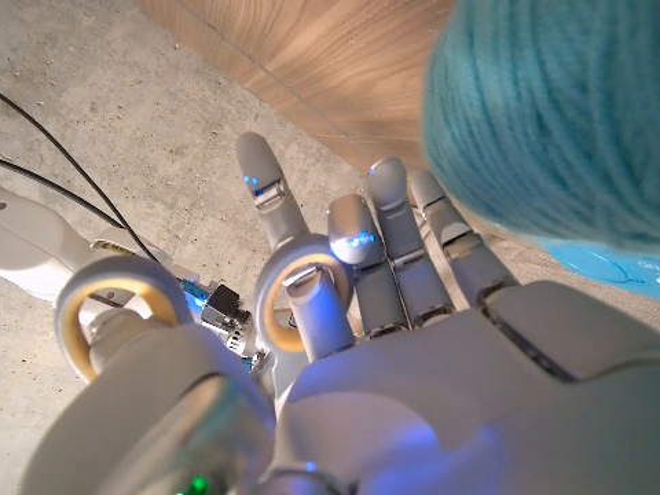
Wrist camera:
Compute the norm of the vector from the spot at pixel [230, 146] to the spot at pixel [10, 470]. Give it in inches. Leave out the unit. 34.2
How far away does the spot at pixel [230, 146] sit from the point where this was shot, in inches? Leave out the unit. 28.0
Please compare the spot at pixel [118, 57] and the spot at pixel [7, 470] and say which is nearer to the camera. spot at pixel [118, 57]
